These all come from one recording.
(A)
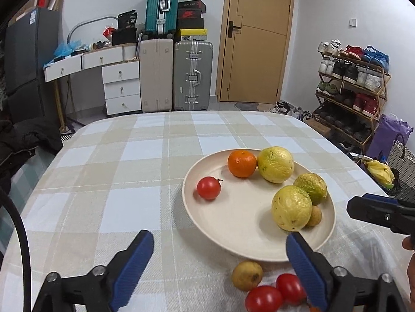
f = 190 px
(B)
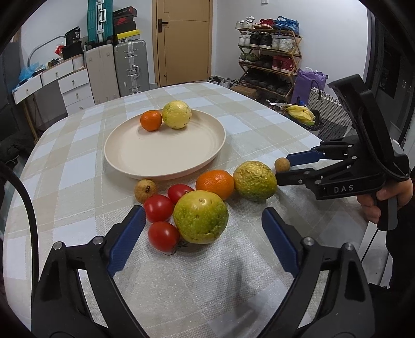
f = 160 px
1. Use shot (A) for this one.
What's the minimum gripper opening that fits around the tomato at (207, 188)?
~3.5 centimeters.
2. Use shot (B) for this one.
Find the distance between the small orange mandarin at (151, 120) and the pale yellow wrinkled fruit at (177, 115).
~6.0 centimeters.
